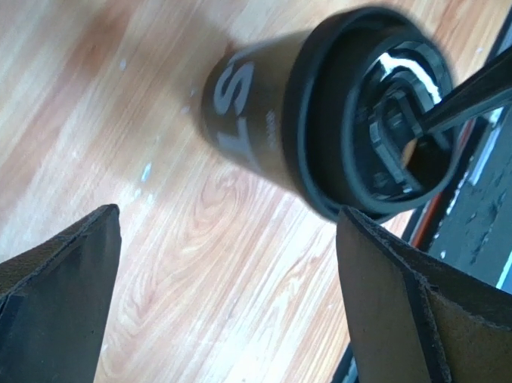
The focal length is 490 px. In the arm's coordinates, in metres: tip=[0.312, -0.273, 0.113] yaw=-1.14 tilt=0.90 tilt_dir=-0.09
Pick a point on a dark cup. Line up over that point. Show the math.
Dark cup: at (318, 94)
Spot straight below the gripper: (113, 174)
Gap right in the picture ≈ 0.040 m
Gap up in the picture ≈ 0.039 m
Picture right, in the arm's axes = (cos(yaw), sin(yaw)) = (cos(-1.14), sin(-1.14)) = (0.418, -0.909)
Picture up, in the arm's axes = (-sin(yaw), cos(yaw)) = (0.909, 0.418)
Move = gap right × picture right + gap up × picture up = 0.040 × (0.418, -0.909) + 0.039 × (0.909, 0.418) = (0.052, -0.020) m
New position = tip + move = (0.312, -0.273) + (0.052, -0.020) = (0.364, -0.293) m
Length of the move = √(0.052² + (-0.020)²) = 0.056 m
Lined up already (within 0.02 m)? 0.056 ≥ 0.02, so no
